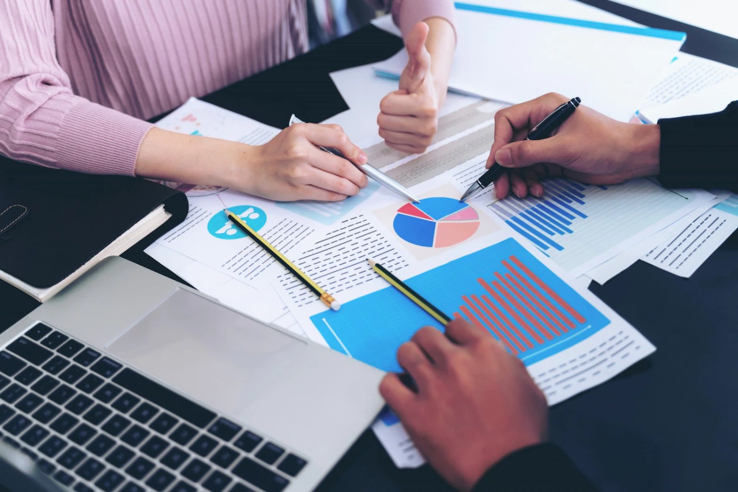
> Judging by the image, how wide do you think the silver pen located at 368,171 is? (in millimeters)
About 9 mm
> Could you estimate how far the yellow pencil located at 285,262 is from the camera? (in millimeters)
About 473 mm
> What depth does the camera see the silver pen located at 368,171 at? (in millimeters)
About 528 mm
